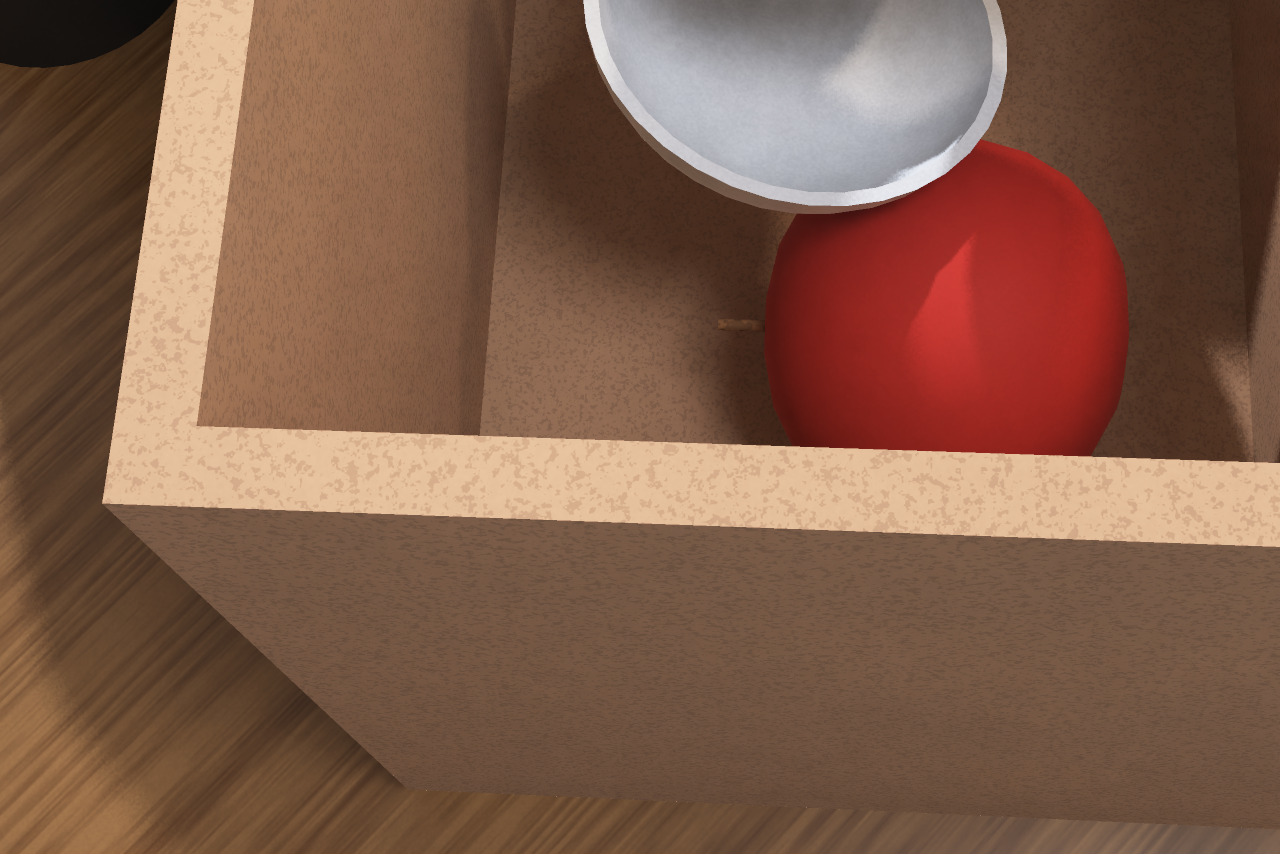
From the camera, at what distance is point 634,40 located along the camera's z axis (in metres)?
0.393

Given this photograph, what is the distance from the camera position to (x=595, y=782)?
1.341 ft

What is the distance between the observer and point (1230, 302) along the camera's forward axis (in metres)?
0.458

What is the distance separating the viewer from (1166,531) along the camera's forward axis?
21.8 centimetres

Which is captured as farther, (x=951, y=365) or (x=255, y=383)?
(x=951, y=365)

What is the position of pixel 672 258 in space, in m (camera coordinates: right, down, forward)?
(0.008, -0.041, 0.469)

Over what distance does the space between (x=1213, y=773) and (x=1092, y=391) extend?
0.257ft

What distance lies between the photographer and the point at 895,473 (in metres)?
0.222

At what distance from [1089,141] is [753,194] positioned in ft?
0.475

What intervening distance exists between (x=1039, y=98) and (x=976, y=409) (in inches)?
5.19

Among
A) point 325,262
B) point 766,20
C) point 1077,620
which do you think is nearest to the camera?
point 1077,620

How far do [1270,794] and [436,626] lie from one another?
0.188m

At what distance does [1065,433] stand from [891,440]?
35 millimetres

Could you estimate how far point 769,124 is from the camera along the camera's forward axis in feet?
1.298

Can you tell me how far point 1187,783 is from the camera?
370 millimetres

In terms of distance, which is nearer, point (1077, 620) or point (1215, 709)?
point (1077, 620)

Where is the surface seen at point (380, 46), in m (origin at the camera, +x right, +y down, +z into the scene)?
(-0.044, -0.064, 0.327)

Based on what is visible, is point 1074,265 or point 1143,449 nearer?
point 1074,265

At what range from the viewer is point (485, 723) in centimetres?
34.9

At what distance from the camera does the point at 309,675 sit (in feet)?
1.036

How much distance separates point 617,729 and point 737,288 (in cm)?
15.0

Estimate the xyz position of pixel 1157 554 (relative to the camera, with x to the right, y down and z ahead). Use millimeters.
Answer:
(60, 15, 222)

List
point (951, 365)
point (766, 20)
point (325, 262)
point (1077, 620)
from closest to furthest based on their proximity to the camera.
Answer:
point (1077, 620) < point (325, 262) < point (951, 365) < point (766, 20)
